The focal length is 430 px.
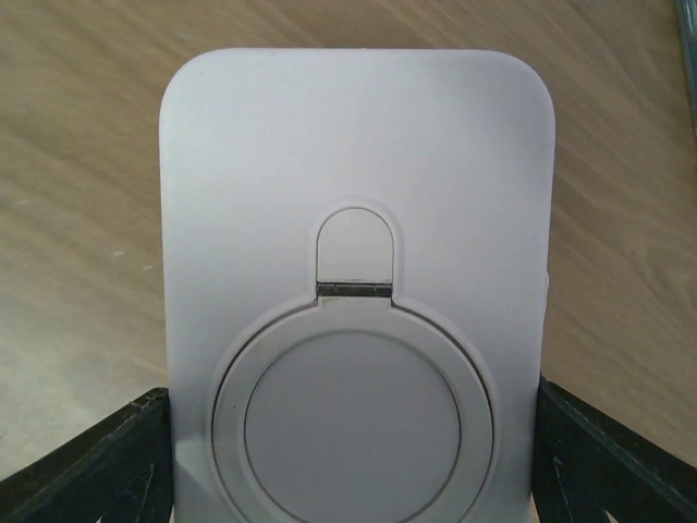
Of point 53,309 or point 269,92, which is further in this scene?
point 53,309

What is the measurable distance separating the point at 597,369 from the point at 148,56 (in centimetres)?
18.7

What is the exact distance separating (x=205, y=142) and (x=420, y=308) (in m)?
0.05

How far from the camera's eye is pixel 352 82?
3.04 inches

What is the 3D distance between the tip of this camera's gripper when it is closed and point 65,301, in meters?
0.09

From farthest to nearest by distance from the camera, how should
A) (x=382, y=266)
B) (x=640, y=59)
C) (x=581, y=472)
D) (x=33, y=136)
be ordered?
(x=640, y=59) > (x=33, y=136) > (x=382, y=266) > (x=581, y=472)

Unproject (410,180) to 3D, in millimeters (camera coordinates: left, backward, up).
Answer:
(-11, -79, 15)

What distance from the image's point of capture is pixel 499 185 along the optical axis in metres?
0.08

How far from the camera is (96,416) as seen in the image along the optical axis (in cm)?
12.8

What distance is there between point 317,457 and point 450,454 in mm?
26

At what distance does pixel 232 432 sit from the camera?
0.08m

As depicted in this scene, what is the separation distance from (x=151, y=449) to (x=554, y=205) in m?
0.14

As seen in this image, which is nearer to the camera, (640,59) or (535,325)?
(535,325)

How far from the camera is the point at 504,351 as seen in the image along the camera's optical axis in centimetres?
8.2

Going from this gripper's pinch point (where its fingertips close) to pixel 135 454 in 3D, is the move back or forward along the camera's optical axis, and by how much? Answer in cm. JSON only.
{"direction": "back", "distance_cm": 3.3}

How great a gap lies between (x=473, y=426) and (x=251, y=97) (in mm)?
74

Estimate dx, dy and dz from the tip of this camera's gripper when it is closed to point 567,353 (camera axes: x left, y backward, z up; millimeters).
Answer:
(-80, -61, 0)

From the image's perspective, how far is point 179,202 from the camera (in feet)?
0.26

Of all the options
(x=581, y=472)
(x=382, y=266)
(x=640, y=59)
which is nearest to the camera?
(x=581, y=472)

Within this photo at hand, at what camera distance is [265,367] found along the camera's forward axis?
0.08m

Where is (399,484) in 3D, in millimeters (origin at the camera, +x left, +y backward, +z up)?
(-10, -84, -44)

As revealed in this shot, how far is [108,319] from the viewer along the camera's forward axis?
127 mm

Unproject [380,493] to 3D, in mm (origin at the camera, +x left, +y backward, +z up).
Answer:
(-6, -84, -46)

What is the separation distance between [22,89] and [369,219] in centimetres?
11.2

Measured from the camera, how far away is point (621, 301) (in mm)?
159

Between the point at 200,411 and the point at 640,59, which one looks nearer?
the point at 200,411

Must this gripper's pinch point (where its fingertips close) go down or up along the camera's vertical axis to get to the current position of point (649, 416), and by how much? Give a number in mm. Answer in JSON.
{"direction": "down", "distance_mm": 27}
